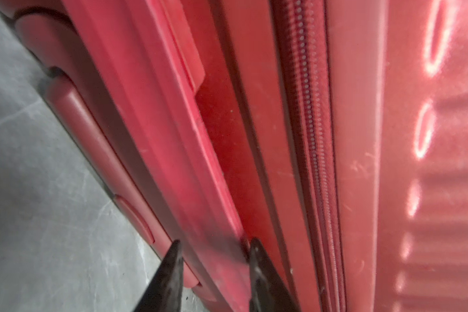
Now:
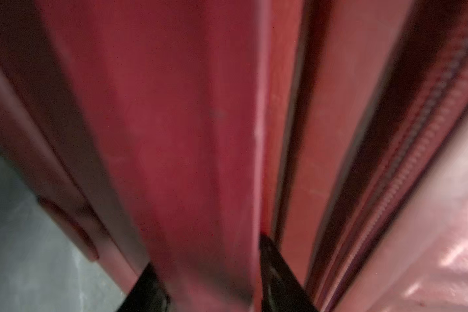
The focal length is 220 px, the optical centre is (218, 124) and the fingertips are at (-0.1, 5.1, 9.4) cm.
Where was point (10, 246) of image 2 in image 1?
[100, 233]
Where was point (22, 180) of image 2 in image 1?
[104, 190]
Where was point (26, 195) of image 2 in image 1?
[107, 200]
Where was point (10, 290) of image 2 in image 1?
[102, 263]
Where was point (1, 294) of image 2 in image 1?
[97, 264]
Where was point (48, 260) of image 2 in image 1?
[123, 247]
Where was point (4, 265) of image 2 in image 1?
[98, 245]
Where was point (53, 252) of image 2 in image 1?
[126, 242]
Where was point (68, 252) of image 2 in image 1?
[135, 245]
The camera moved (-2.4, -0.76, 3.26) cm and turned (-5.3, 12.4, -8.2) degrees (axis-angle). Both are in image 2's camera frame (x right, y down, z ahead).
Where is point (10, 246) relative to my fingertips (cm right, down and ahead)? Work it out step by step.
Match in image 1: (100, 233)
Lens distortion: small, but non-square pixels can throw off triangulation
Estimated depth ≈ 8.6 cm
Right of the camera ≈ -8.2 cm
Down from the camera ≈ 4.5 cm
From the fingertips = (right, down, depth) - fingertips = (-8.2, 4.5, 8.6) - (-0.1, 5.1, 9.4) = (-8.1, -0.6, -0.8) cm
Would closing now pinch that exact spot? no
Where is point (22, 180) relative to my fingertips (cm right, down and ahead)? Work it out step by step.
Match in image 1: (104, 190)
Lens distortion: small, but non-square pixels can throw off triangulation
Estimated depth ≈ 8.9 cm
Right of the camera ≈ -8.0 cm
Down from the camera ≈ 2.1 cm
From the fingertips = (right, down, depth) - fingertips = (-8.0, 2.1, 8.9) - (-0.1, 5.1, 9.4) = (-7.9, -3.0, -0.5) cm
Would closing now pinch that exact spot? no
